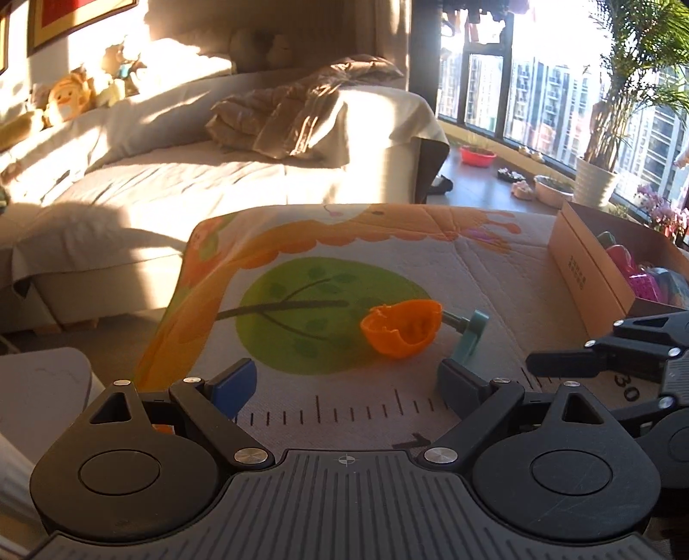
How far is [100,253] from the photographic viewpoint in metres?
0.740

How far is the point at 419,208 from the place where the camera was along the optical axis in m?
0.428

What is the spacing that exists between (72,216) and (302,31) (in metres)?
1.206

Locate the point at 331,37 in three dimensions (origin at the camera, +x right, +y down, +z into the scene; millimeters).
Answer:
(-58, -1121, 1152)

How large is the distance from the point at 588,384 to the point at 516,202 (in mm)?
2061

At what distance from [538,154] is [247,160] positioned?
2407 millimetres

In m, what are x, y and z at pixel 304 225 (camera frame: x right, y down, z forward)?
(-0.047, -0.070, 0.376)

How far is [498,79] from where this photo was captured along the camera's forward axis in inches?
96.16

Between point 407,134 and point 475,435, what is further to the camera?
point 407,134

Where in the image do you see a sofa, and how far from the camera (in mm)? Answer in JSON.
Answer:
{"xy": [194, 172], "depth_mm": 809}

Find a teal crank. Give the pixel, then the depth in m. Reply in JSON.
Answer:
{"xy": [472, 333], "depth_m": 0.210}

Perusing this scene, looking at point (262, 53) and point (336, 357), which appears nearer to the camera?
point (336, 357)

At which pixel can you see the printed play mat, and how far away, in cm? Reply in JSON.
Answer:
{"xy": [430, 266], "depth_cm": 31.5}

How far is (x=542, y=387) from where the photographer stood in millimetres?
197

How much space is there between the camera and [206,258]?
0.526 metres

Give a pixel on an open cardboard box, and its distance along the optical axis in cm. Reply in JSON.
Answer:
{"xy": [581, 266], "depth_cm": 26.4}

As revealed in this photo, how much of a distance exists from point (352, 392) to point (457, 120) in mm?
3829

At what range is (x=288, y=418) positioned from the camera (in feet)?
0.598

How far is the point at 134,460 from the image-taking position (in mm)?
52

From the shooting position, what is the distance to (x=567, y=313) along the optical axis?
25.8cm

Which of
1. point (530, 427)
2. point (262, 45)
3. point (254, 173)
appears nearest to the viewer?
point (530, 427)

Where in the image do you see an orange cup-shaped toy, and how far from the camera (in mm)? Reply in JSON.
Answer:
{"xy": [402, 329], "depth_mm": 218}
